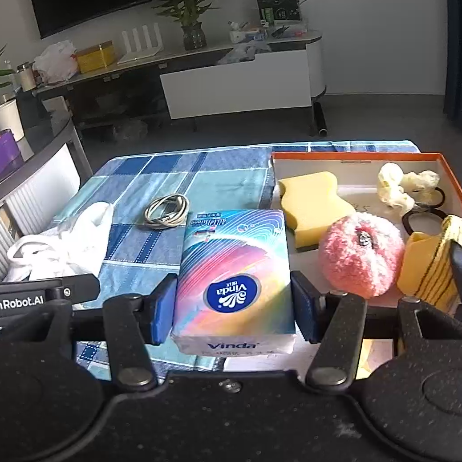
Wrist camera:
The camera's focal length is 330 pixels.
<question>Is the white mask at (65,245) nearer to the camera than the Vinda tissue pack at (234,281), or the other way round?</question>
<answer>Vinda tissue pack</answer>
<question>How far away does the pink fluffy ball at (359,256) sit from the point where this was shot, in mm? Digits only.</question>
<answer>239</answer>
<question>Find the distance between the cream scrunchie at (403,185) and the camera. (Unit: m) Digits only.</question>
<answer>0.341</answer>
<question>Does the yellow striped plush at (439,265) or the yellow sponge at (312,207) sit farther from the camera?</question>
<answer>yellow sponge</answer>
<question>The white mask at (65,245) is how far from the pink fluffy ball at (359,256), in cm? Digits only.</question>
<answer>20.8</answer>
